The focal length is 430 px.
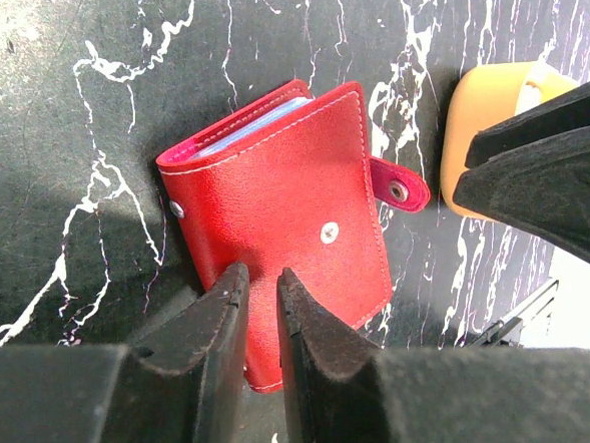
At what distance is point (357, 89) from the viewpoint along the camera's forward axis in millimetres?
154

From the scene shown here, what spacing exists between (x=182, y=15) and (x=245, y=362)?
12.4cm

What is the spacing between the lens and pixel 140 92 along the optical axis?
12.5 cm

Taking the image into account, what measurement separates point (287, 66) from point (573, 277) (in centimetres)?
68.2

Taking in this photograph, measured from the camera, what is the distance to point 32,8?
0.099 m

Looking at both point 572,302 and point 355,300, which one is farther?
point 572,302

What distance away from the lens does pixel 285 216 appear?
5.95 inches

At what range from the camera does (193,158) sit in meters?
0.127

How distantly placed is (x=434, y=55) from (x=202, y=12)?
168mm

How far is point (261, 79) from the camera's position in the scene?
6.29 inches

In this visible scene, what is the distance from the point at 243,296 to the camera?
13.3 centimetres

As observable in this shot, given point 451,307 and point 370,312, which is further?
point 451,307

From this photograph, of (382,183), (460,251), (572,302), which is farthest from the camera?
(572,302)

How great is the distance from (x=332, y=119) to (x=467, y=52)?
192mm

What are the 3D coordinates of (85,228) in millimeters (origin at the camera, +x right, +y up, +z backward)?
(-60, -2, -119)

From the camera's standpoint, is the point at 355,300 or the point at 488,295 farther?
the point at 488,295

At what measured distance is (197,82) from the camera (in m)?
0.139

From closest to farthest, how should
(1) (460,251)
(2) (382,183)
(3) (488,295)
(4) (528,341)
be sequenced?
(2) (382,183) < (1) (460,251) < (3) (488,295) < (4) (528,341)

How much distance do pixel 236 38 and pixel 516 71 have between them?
18.9cm

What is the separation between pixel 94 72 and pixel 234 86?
0.166 ft

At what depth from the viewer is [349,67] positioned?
19.8cm

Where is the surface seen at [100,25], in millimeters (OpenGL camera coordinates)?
(-52, 52, -112)

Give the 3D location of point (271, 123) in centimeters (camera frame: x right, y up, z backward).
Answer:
(-0.8, 3.1, -13.8)
